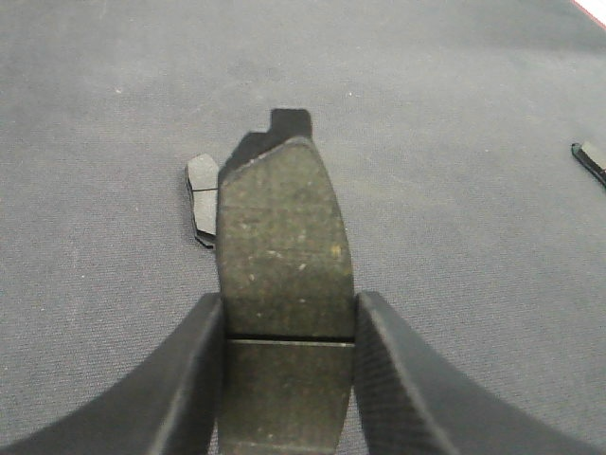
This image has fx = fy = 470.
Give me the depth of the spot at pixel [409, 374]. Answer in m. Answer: About 0.081 m
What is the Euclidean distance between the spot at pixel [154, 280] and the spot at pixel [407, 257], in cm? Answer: About 22.7 cm
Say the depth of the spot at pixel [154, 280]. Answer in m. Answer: About 0.374 m
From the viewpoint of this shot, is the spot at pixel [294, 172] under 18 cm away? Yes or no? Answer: Yes
